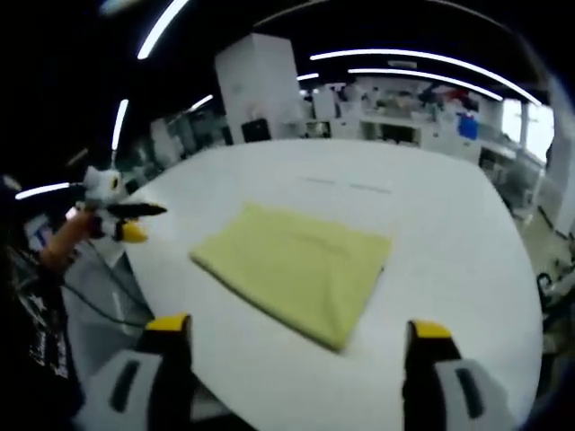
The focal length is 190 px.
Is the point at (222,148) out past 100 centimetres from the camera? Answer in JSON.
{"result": true}

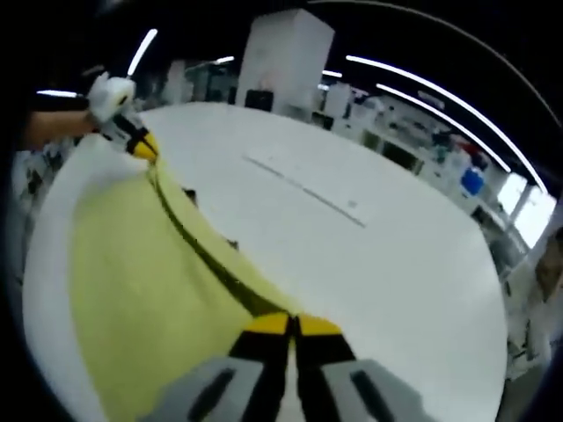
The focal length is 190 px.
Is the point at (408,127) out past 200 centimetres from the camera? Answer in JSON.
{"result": true}

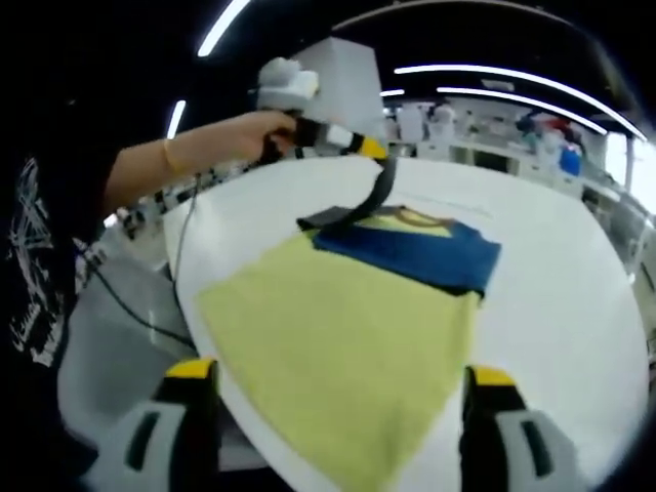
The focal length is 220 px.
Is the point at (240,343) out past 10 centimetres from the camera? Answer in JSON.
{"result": true}

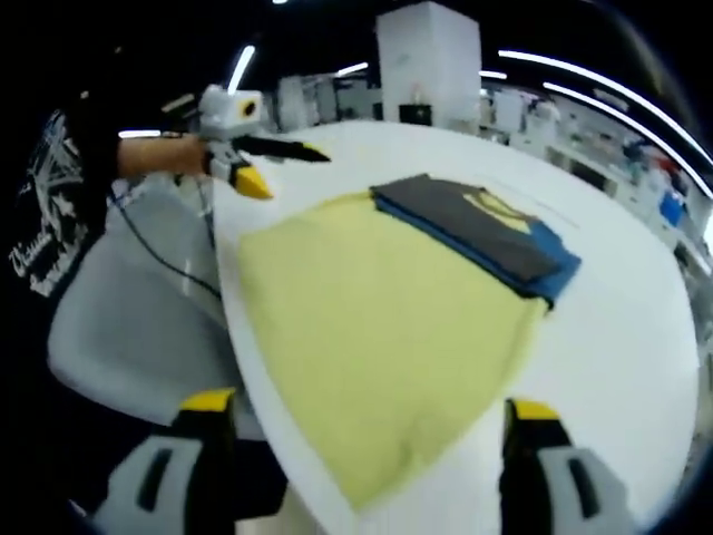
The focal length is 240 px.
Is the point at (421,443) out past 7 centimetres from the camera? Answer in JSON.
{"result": true}

